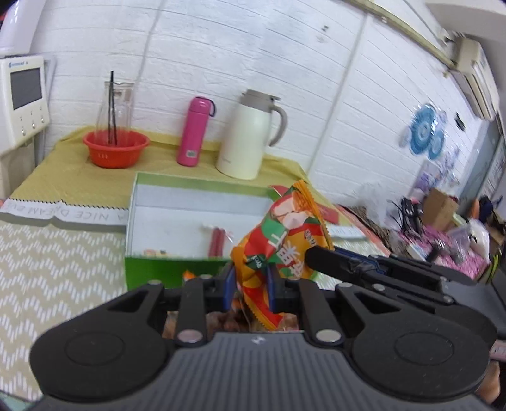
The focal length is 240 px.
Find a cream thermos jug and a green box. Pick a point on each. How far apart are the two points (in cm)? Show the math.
Cream thermos jug: at (250, 139), depth ≈ 63.8 cm
Green box: at (149, 272), depth ≈ 22.9 cm
Difference across the image ≈ 28.0 cm
Depth difference = 63.8 - 22.9 = 40.9 cm
Straight-line distance = √(difference across the image² + depth difference²) = √(28.0² + 40.9²) = 49.6 cm
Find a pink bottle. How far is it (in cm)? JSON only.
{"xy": [194, 131], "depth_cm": 60.6}
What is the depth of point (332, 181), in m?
0.991
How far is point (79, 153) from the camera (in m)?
0.485
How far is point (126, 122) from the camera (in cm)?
49.2
